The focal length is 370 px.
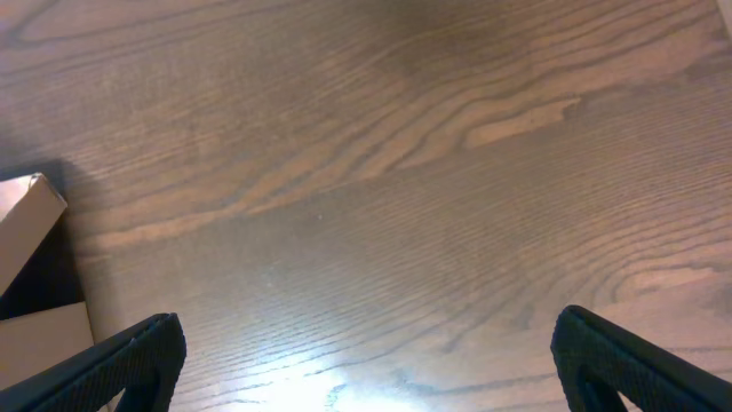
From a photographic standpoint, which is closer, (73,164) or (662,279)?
(662,279)

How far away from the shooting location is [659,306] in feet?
1.126

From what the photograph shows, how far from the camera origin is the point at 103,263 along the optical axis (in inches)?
14.38

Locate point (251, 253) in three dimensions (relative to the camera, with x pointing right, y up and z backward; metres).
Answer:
(-0.108, -0.048, -0.360)

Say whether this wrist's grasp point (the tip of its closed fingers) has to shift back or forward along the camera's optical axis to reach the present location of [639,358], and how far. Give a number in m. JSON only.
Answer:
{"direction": "back", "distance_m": 0.028}

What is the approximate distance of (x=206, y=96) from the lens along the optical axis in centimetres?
37.1

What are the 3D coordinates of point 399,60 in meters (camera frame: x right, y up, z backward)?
(0.037, 0.142, -0.365)

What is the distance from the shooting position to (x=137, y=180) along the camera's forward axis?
1.209 feet

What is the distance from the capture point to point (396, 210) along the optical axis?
1.172 ft

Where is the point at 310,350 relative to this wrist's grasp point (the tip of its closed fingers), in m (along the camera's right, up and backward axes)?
(-0.049, -0.105, -0.258)

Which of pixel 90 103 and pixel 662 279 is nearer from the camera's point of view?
pixel 662 279

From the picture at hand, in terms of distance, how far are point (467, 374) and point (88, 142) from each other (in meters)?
0.437

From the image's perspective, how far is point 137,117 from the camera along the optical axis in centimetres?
37.2

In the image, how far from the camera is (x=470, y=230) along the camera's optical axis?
353 mm

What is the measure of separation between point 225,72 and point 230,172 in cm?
10.1

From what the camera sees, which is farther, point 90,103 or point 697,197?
point 90,103

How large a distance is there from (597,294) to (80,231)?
50.7cm

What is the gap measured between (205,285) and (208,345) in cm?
5.7

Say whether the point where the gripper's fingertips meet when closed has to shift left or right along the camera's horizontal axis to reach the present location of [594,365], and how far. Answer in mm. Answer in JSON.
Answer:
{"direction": "right", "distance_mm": 50}

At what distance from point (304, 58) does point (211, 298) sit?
0.253 meters

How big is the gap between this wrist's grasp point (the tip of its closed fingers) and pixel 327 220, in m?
0.267

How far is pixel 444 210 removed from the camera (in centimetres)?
35.5

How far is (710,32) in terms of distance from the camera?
35.6 centimetres

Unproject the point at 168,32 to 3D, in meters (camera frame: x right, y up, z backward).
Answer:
(-0.198, 0.175, -0.376)

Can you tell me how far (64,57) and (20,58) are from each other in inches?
1.83
